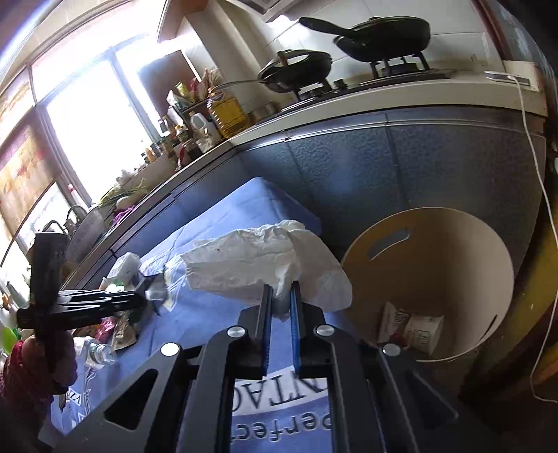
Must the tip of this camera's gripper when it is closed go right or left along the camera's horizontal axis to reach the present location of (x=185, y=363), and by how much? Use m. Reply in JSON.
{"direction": "left", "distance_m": 0.036}

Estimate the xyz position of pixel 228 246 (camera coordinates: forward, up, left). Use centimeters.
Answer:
(14.5, -0.6, 3.6)

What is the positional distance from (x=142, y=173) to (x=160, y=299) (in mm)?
1189

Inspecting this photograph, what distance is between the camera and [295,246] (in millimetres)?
133

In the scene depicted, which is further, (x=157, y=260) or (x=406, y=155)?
(x=157, y=260)

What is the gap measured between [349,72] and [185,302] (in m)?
1.113

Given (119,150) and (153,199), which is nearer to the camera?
(153,199)

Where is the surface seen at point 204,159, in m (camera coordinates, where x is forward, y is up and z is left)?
(0.894, 0.359, 0.348)

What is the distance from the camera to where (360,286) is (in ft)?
0.912

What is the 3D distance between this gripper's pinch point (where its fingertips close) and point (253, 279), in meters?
0.021

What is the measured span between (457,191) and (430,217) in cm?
20.8

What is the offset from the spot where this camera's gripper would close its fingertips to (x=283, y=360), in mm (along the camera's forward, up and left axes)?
(34, -70, -1)

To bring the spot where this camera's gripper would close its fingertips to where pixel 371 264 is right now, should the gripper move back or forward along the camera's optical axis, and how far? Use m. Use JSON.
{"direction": "forward", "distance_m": 0.162}

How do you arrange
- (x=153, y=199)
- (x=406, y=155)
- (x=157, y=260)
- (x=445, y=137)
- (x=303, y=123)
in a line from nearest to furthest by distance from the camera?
1. (x=445, y=137)
2. (x=406, y=155)
3. (x=157, y=260)
4. (x=303, y=123)
5. (x=153, y=199)

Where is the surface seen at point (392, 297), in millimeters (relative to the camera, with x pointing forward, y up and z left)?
(317, -100, -188)

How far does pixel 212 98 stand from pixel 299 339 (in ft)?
4.154

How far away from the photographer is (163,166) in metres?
1.194

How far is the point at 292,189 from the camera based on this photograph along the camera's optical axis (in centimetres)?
84.7

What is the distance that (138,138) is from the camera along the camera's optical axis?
1129 millimetres

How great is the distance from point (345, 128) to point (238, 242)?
47.1cm

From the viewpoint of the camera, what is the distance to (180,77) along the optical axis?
1.138 metres

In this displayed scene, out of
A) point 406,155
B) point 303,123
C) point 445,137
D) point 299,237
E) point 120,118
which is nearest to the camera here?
point 299,237

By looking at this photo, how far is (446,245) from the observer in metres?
0.246

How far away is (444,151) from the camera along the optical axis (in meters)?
0.314

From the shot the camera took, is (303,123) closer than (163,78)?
Yes

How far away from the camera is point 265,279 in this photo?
127 millimetres

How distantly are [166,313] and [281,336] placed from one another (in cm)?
21.6
